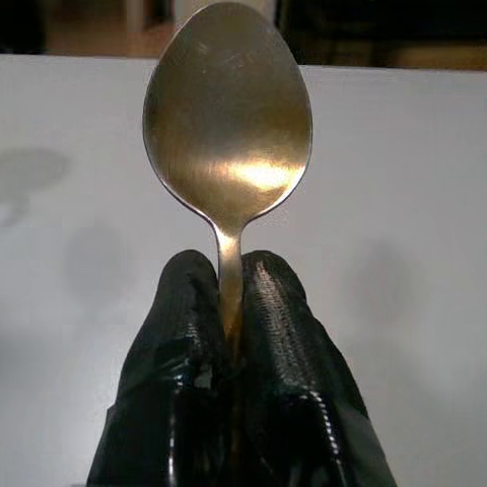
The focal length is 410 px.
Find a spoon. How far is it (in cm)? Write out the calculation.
Pixel: (226, 123)
Opposite edges: (169, 190), (312, 126)
Size in pixels = √((312 − 169)² + (190 − 126)²) = 157 px
Actual size ≈ 4.4 cm
Depth = focal length × actual size ÷ size in pixels = 410 × 4.4 ÷ 157 = 11.5 cm
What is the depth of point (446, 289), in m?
0.242
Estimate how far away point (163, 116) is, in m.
0.113
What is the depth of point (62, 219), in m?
0.303
